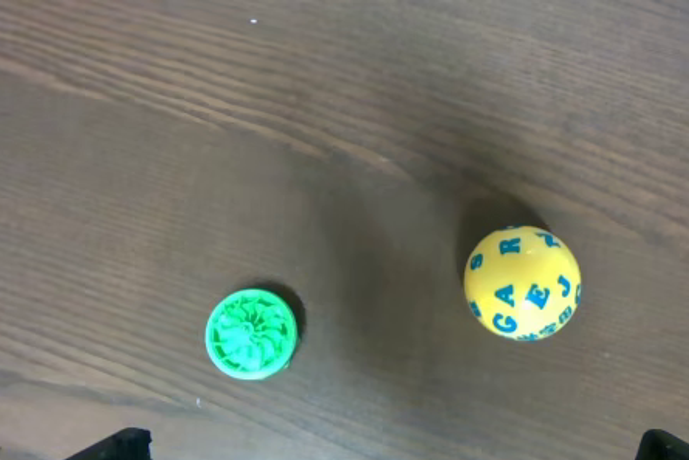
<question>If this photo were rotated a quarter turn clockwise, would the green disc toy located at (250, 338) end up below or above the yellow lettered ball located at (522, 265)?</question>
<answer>above</answer>
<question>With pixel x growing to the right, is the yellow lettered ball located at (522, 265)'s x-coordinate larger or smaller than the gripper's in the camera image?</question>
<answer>larger</answer>
